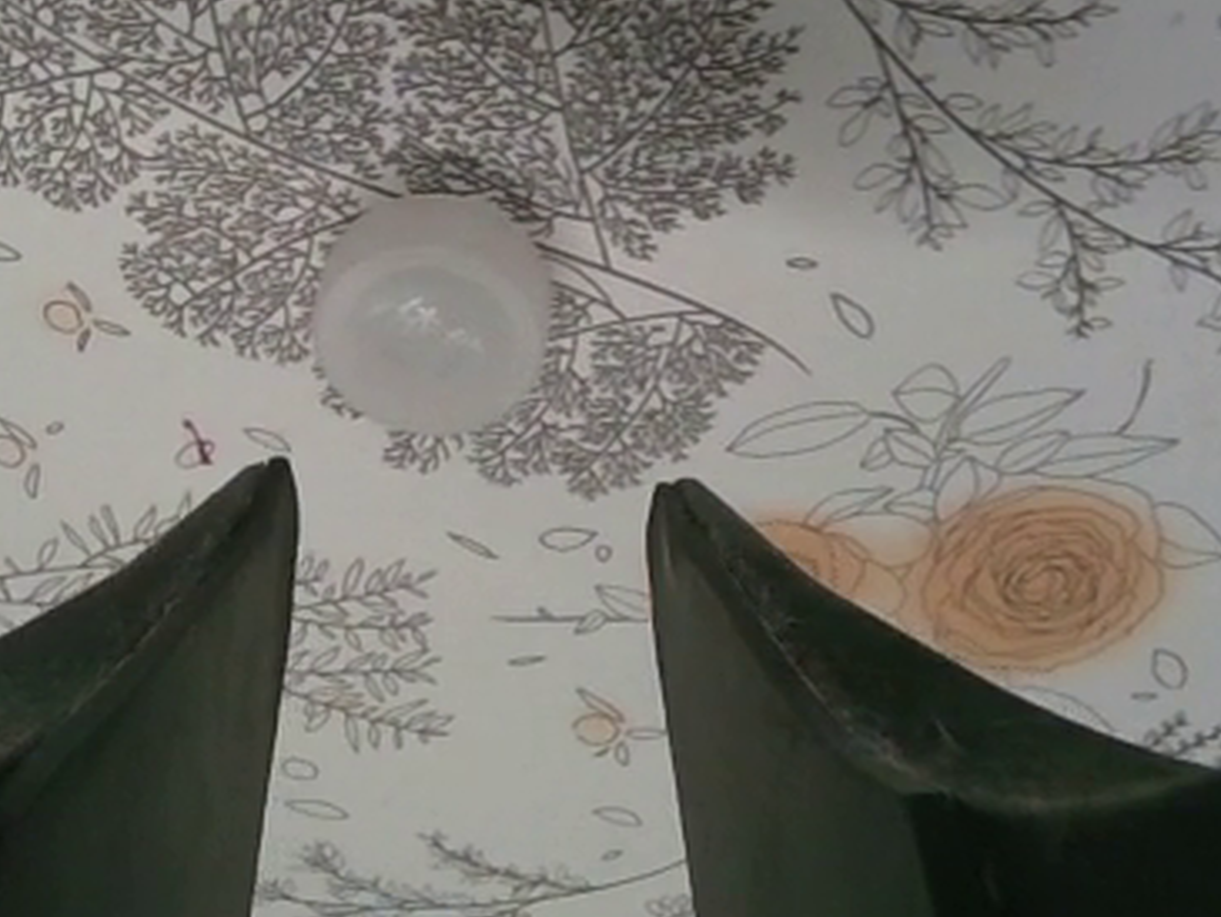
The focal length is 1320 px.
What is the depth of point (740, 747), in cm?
9.4
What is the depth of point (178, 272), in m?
0.188
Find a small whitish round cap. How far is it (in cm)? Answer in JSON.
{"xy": [436, 312], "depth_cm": 17.6}
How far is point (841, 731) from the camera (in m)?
0.076
